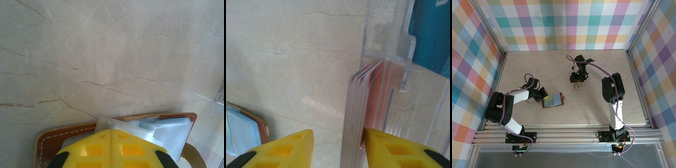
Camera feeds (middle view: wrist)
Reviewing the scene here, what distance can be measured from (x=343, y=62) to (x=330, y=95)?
0.126ft

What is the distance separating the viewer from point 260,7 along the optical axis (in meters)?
0.14

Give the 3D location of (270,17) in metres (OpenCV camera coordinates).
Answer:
(-0.068, -0.068, 0.140)

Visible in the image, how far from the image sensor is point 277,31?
0.466 feet

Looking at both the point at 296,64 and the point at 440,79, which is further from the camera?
the point at 296,64

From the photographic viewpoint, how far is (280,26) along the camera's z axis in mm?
139

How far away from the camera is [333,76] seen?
0.14 metres

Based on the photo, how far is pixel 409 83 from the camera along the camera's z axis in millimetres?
113

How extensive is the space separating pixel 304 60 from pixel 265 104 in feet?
0.29

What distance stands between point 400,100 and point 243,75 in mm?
190

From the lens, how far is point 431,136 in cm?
11.9

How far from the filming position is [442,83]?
0.10 meters

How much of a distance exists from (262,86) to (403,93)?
16.2 centimetres

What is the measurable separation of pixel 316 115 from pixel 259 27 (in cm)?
11.5

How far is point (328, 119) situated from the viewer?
153 mm

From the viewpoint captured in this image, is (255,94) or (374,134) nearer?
(374,134)

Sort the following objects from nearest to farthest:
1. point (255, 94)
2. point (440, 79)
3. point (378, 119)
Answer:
point (440, 79) < point (378, 119) < point (255, 94)

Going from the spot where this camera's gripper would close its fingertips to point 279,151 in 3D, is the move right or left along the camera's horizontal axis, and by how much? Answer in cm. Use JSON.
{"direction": "left", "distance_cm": 3.2}

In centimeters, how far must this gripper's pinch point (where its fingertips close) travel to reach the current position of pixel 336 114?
5.5

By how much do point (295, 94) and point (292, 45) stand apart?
0.181 feet

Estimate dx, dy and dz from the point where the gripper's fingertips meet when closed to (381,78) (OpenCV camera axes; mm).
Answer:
(38, -40, 26)

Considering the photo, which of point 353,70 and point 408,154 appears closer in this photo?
point 408,154

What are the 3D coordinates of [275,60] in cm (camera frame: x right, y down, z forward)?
(-6.8, -2.7, 15.4)

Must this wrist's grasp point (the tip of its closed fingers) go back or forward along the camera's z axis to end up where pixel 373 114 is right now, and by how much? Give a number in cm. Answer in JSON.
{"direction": "forward", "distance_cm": 3.7}

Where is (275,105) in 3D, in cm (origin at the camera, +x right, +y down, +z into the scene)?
(-7.8, 2.7, 17.6)

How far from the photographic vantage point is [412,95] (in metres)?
0.12

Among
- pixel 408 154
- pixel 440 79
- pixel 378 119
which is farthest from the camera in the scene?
pixel 378 119
